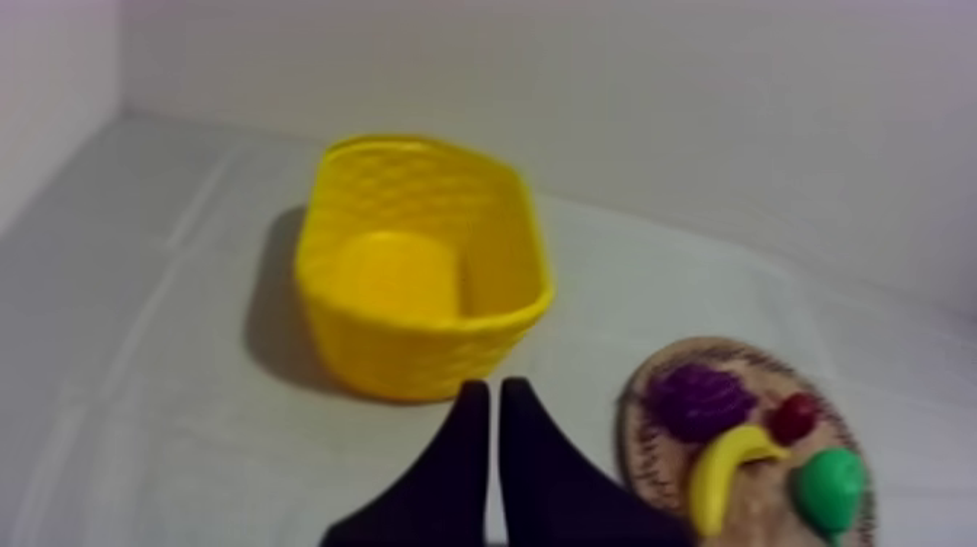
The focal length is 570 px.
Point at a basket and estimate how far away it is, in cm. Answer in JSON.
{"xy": [420, 269], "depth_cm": 56.4}
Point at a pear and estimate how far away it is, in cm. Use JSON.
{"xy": [829, 486], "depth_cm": 43.1}
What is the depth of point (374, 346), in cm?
37.9
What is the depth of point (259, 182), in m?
0.60
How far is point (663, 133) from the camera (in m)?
0.68
